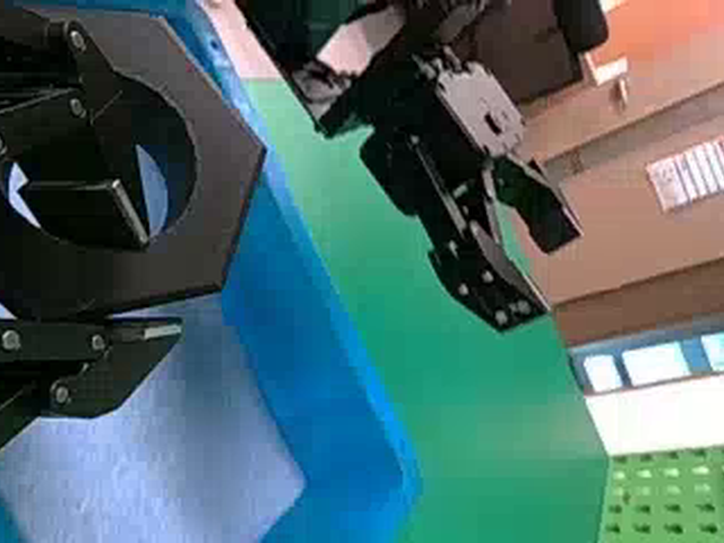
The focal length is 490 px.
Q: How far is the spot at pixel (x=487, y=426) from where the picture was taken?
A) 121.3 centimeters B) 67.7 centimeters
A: B
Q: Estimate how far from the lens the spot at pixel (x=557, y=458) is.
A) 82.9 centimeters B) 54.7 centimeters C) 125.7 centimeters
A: A
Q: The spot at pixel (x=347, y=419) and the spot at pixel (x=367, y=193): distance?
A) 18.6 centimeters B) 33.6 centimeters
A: B
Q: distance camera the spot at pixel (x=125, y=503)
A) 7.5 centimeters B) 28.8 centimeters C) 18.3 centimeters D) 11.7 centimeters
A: B
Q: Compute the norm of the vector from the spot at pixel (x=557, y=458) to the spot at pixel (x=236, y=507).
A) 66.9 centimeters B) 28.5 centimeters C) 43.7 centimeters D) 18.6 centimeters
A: A
